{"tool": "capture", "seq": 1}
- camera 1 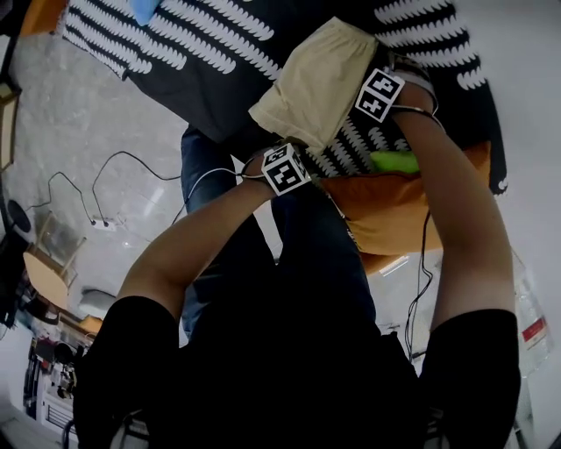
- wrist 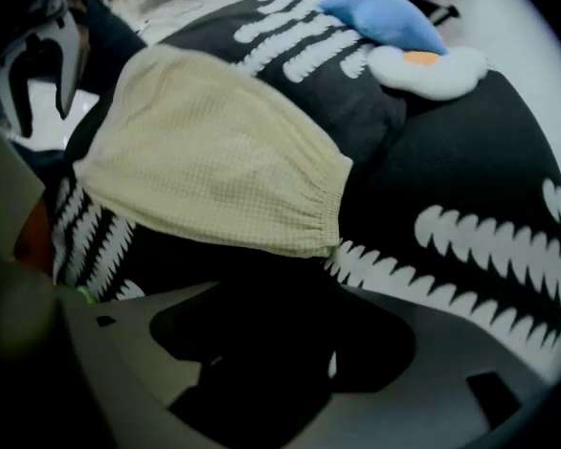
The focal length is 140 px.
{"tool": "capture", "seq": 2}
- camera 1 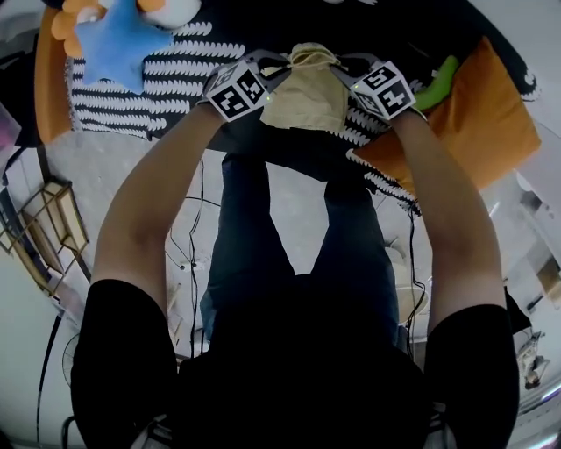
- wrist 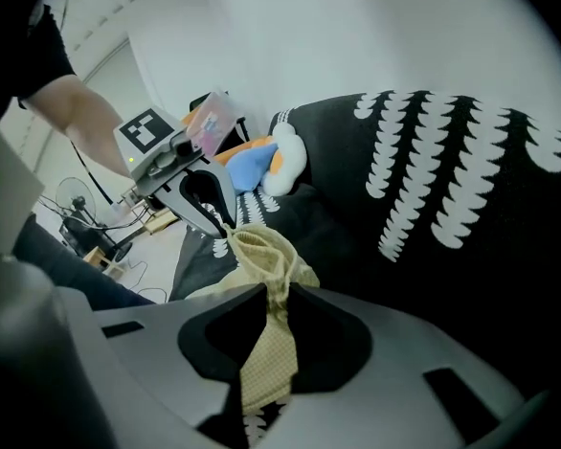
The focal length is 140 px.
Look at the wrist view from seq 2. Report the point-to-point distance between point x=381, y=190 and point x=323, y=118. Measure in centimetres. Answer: ~25.6 centimeters
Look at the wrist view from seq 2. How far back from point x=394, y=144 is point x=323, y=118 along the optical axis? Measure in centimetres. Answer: ~15.7 centimeters
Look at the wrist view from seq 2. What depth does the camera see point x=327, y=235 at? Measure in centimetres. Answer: ~33.6 centimeters
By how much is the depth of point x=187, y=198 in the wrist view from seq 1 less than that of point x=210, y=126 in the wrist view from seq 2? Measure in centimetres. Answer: 87.0 centimeters
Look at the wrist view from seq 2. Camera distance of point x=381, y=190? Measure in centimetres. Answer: ~20.6 centimeters
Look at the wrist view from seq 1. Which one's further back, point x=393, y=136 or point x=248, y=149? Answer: point x=393, y=136
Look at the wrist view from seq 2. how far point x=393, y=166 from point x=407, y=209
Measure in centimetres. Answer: ~6.6 centimeters
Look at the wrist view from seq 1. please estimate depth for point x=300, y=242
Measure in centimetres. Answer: ~14.8 centimeters
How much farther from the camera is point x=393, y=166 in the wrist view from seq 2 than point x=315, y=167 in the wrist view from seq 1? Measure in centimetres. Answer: 3.9 centimeters
